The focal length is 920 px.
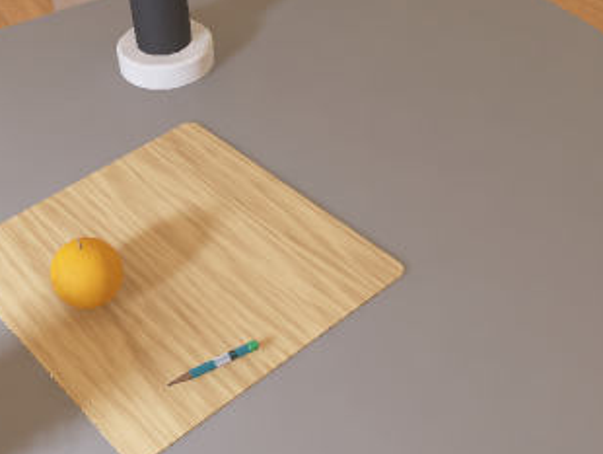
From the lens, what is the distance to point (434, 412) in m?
0.760

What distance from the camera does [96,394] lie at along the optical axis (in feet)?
2.537

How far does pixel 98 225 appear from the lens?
0.928m

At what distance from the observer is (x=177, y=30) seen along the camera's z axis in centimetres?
108.3

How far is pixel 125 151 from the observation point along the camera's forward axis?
1.020 m

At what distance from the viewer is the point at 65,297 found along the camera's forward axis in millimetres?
814

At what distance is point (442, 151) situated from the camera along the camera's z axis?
1005 millimetres

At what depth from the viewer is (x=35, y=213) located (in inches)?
37.15

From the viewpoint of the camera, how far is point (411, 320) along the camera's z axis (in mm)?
831
